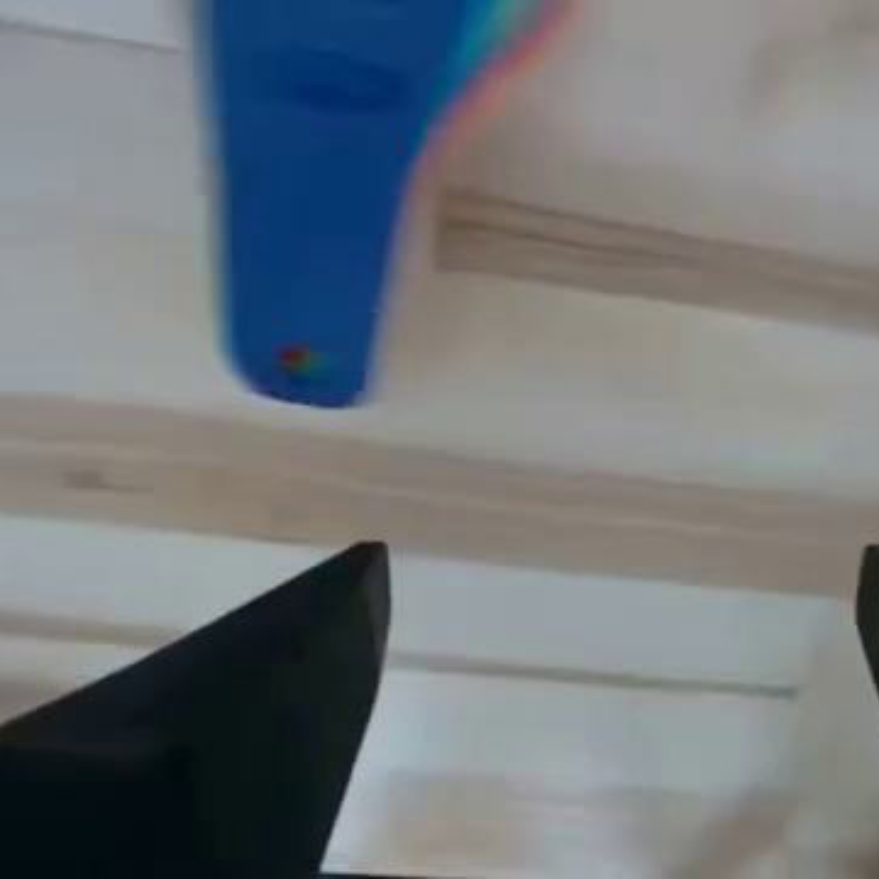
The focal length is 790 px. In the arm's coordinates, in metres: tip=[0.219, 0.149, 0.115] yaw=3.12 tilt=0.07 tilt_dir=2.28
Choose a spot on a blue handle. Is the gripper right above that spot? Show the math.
Blue handle: at (313, 223)
Spot straight below the gripper: (572, 332)
Error right in the image ≈ -0.052 m
Error up in the image ≈ 0.040 m
Image right, in the arm's axes = (cos(yaw), sin(yaw)) = (cos(3.12), sin(3.12)) = (-1.000, 0.022)
Image up, in the arm's axes = (-sin(yaw), cos(yaw)) = (-0.022, -1.000)
Move = error right × image right + error up × image up = -0.052 × (-1.000, 0.022) + 0.040 × (-0.022, -1.000) = (0.051, -0.041) m
Target = tip + move = (0.219, 0.149) + (0.051, -0.041) = (0.270, 0.108) m
Distance to move = √(0.051² + (-0.041)²) = 0.065 m
Lined up (within 0.02 m)? 0.065 ≥ 0.02, so no
